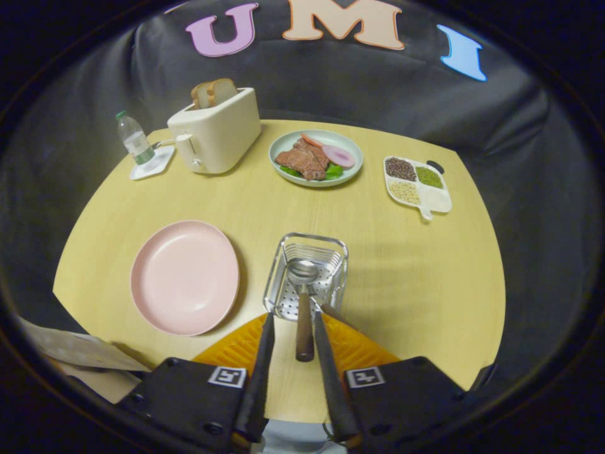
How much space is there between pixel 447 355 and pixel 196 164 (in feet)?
2.149

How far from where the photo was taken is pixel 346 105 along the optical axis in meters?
0.543

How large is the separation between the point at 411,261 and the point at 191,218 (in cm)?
42.9

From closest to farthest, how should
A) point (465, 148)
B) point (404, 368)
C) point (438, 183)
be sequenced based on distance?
point (404, 368), point (438, 183), point (465, 148)

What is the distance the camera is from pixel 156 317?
24.0 cm

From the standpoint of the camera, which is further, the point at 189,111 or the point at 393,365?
the point at 189,111

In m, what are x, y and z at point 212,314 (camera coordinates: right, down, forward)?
(-0.134, 0.147, 0.257)

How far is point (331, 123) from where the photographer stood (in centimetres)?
62.0

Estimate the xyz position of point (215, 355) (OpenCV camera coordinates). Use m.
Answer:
(-0.043, 0.072, 0.076)

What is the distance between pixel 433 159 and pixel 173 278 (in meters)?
0.706

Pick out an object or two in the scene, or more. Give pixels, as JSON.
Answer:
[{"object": "perforated wire cutlery holder", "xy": [329, 276]}]

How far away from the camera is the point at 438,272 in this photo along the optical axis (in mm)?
313

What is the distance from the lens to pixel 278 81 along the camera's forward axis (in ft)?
1.643

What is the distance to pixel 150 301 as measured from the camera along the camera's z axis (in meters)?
0.260

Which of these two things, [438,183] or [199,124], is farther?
[438,183]

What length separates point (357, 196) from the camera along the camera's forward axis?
1.312 ft

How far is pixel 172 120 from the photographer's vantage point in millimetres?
296

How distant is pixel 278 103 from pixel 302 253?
612 millimetres
